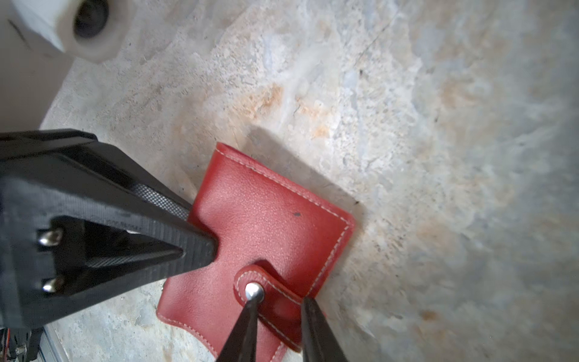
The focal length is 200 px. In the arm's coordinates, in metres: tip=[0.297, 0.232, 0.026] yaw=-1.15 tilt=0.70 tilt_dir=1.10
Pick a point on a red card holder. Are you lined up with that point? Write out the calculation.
Red card holder: at (282, 233)
Going straight down, the gripper lands at: (276, 312)
Gap right in the image ~ 0.003 m
Gap up in the image ~ 0.034 m
Image right, in the arm's axes = (cos(yaw), sin(yaw)) = (cos(-1.15), sin(-1.15)) = (0.408, -0.913)
Image up, in the arm's axes = (-sin(yaw), cos(yaw)) = (0.913, 0.408)
Move = gap right * image right + gap up * image up = 0.003 * (0.408, -0.913) + 0.034 * (0.913, 0.408) = (0.032, 0.011) m
Goal = tip + move = (0.297, 0.232) + (0.032, 0.011) = (0.329, 0.243) m
Distance to move = sqrt(0.032**2 + 0.011**2) = 0.034 m
Lined up (within 0.02 m)? 0.034 >= 0.02, so no
